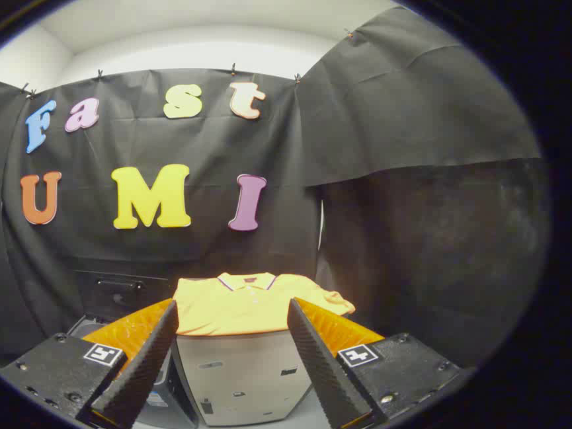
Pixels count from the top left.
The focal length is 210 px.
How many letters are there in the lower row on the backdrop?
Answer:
There are three letters in the lower row.
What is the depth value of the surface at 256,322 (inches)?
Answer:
about 14.9 inches
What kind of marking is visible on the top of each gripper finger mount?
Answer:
A black-and-white square marker
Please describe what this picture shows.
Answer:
A gripper faces a yellow collared shirt laid out on a pale surface, with colourful letters mounted on a black fabric backdrop behind it.
